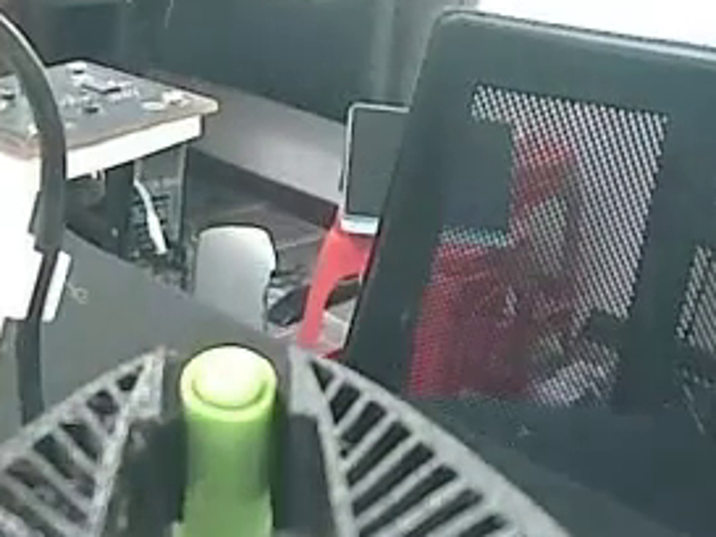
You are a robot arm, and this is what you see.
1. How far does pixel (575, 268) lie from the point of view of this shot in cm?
62.7
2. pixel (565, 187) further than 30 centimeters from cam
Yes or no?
yes
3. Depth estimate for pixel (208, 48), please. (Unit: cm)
239.3
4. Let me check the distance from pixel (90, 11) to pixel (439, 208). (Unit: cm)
168.9
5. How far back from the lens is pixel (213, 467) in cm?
12.3
